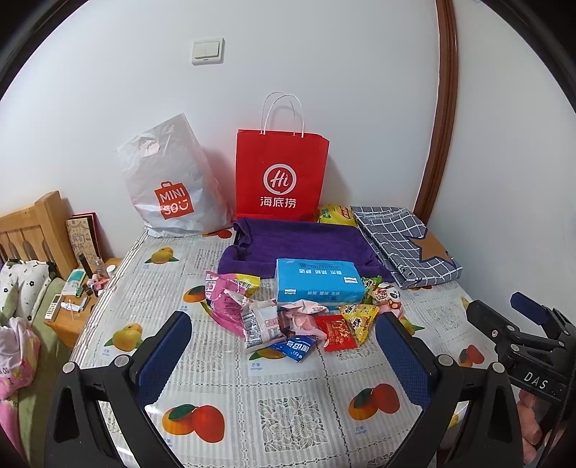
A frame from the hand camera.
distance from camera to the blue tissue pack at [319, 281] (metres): 0.37
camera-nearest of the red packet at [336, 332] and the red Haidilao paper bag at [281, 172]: red packet
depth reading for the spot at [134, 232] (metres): 0.68
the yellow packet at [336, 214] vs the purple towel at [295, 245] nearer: purple towel
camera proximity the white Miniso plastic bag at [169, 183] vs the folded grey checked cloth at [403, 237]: white Miniso plastic bag
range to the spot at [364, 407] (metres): 0.23
